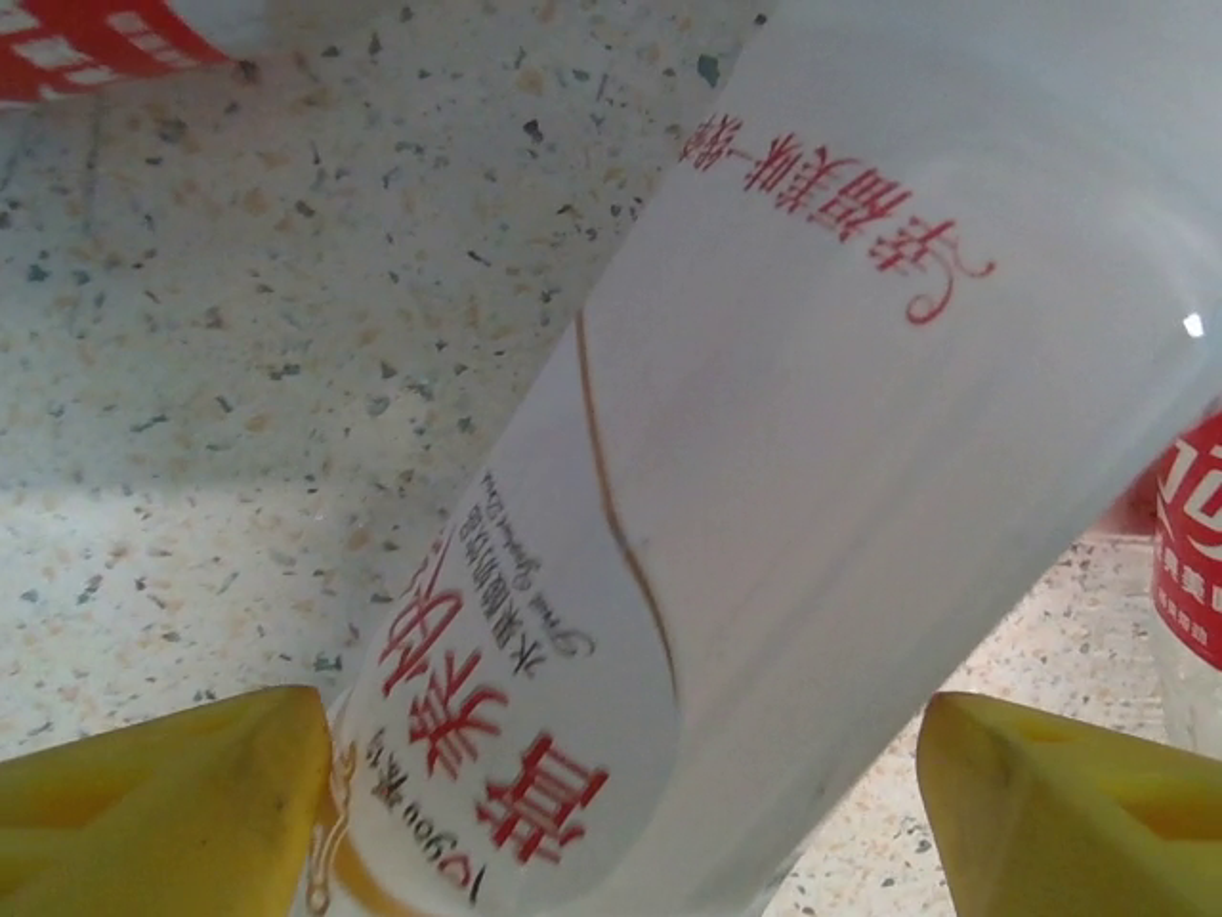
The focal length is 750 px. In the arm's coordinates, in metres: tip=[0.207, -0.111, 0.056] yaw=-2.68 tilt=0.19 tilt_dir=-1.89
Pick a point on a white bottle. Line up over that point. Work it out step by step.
White bottle: at (902, 325)
Going straight down, the gripper lands at: (620, 730)
Offset right in the image: about 0.022 m
Offset up in the image: about 0.053 m
Image right, in the arm's axes = (cos(yaw), sin(yaw)) = (cos(-2.68), sin(-2.68)) = (-0.895, -0.445)
Image up, in the arm's axes = (-sin(yaw), cos(yaw)) = (0.445, -0.895)
Move = offset right * image right + offset up * image up = 0.022 * (-0.895, -0.445) + 0.053 * (0.445, -0.895) = (0.004, -0.057) m
New position = tip + move = (0.207, -0.111) + (0.004, -0.057) = (0.211, -0.168) m
Length of the move = sqrt(0.004^2 + (-0.057)^2) = 0.057 m
Lined up before the move (within 0.02 m)? 0.057 >= 0.02, so no
